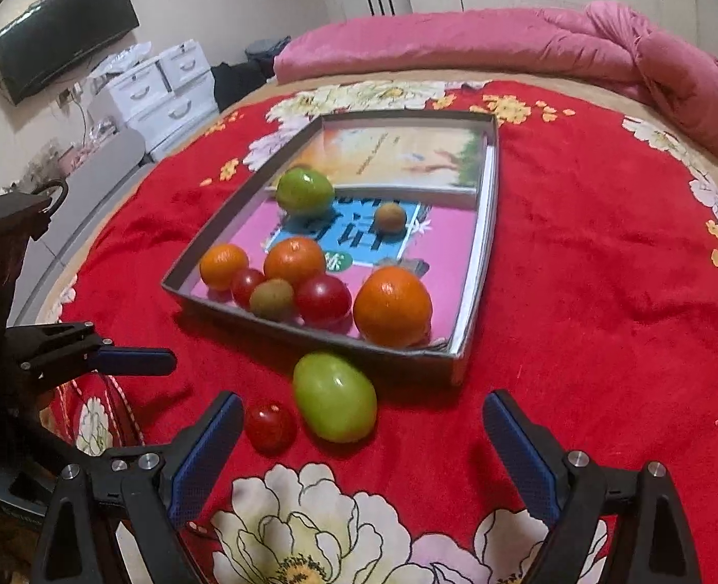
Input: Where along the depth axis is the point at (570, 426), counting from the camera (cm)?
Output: 11.8 centimetres or so.
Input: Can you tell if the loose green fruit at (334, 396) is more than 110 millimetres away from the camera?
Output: yes
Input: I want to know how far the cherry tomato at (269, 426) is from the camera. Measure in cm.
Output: Looks like 15.1 centimetres.
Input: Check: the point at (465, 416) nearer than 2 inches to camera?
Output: no
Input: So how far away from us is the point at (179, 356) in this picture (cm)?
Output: 20.8 centimetres.
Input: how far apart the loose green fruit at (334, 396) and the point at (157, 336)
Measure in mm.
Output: Around 178 millimetres.
